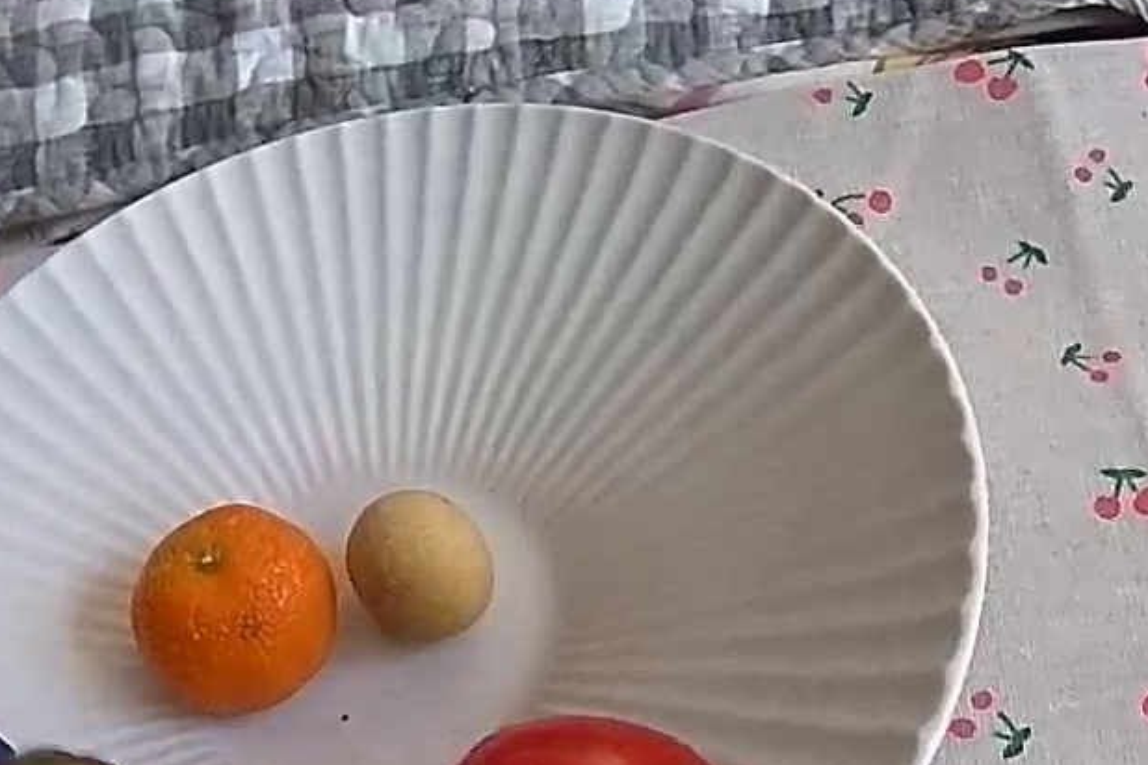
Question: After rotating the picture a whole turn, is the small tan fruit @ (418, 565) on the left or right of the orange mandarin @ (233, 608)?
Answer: right

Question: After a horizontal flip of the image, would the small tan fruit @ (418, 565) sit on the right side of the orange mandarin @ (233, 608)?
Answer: no

